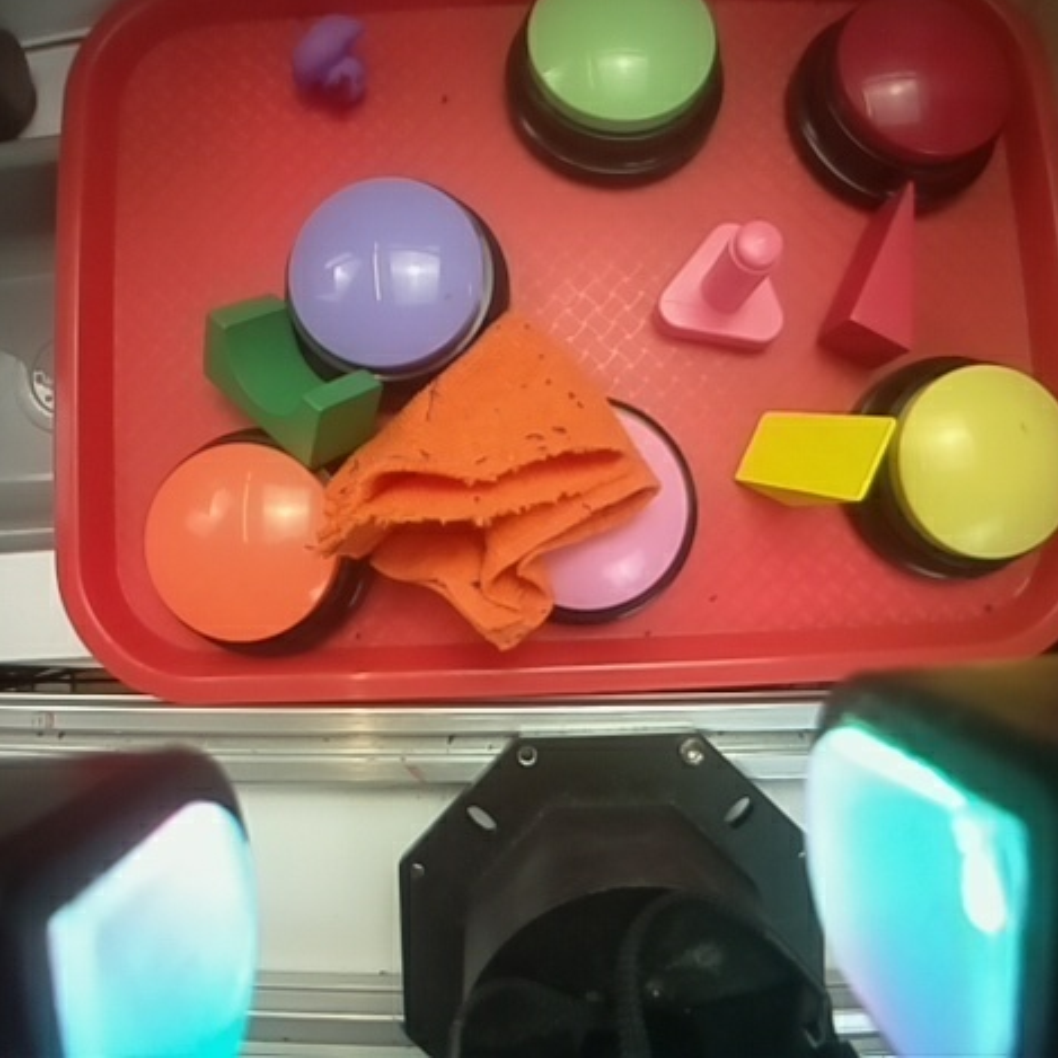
measured distance the green button at pixel column 621, row 55 to the purple button at pixel column 391, row 265:
12 cm.
nearer the camera, the purple button at pixel column 391, row 265 or the red tray at pixel column 122, row 269:
The purple button.
distance from the dark green arch block at pixel column 280, row 380 to the red tray at pixel column 122, row 269:
10 cm.
gripper opening for the purple button at pixel column 391, row 265:
7 cm.
